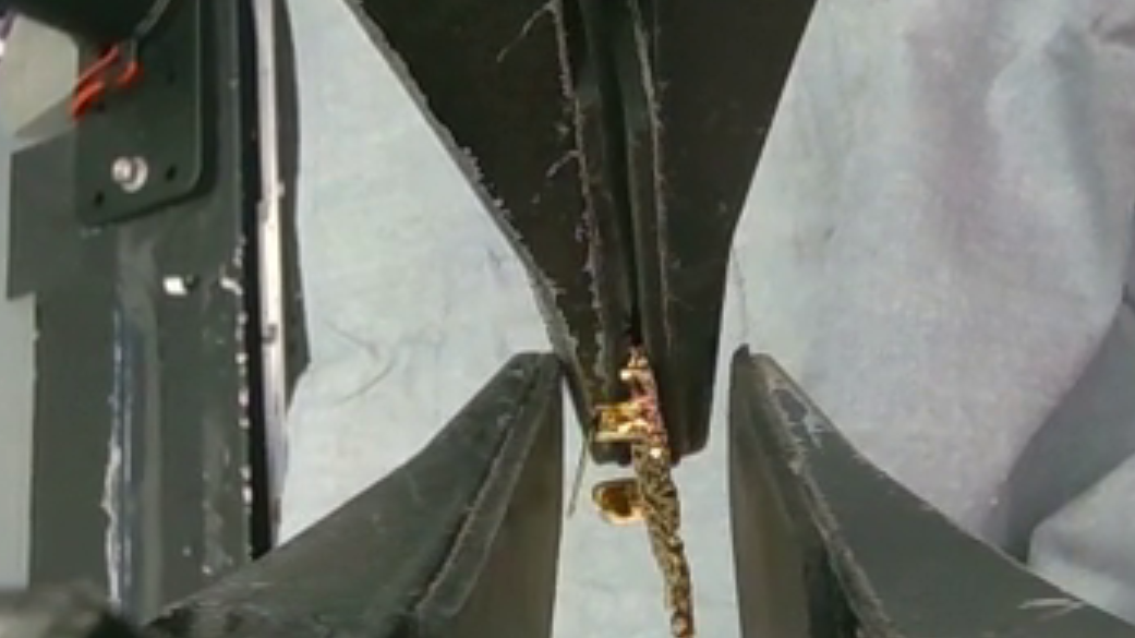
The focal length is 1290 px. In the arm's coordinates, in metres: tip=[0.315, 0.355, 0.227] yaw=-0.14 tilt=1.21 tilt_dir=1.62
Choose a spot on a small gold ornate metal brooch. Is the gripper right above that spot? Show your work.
Small gold ornate metal brooch: pixel (659, 528)
Spot straight below the gripper: (641, 381)
Gap right in the image ≈ -0.001 m
Gap up in the image ≈ -0.016 m
Image right, in the arm's axes = (cos(yaw), sin(yaw)) = (cos(-0.14), sin(-0.14)) = (0.990, -0.140)
Image up, in the arm's axes = (-sin(yaw), cos(yaw)) = (0.140, 0.990)
Move = gap right × image right + gap up × image up = -0.001 × (0.990, -0.140) + (-0.016) × (0.140, 0.990) = (-0.003, -0.016) m
Goal = tip + move = (0.315, 0.355) + (-0.003, -0.016) = (0.312, 0.339) m
Length of the move = √((-0.003)² + (-0.016)²) = 0.016 m
Lined up (within 0.02 m)? 0.016 < 0.02, so yes
